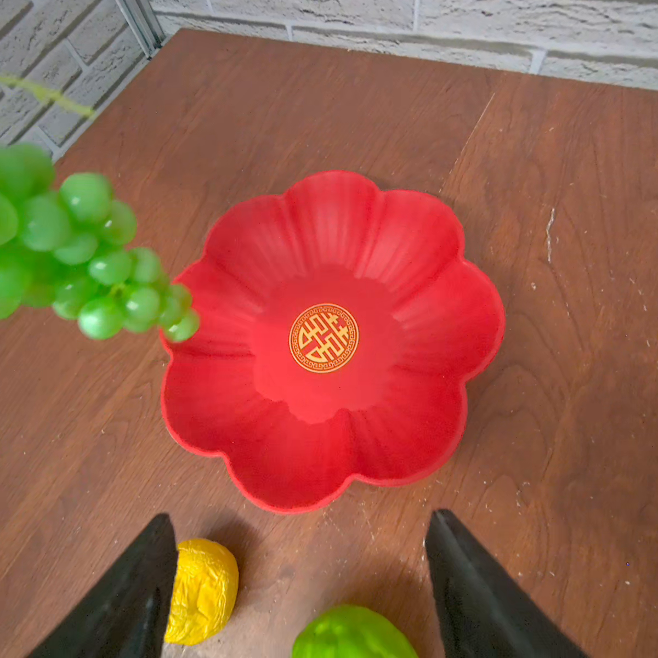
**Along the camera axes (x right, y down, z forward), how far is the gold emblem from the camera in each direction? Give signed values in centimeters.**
(1.9, 1.0, 32.2)

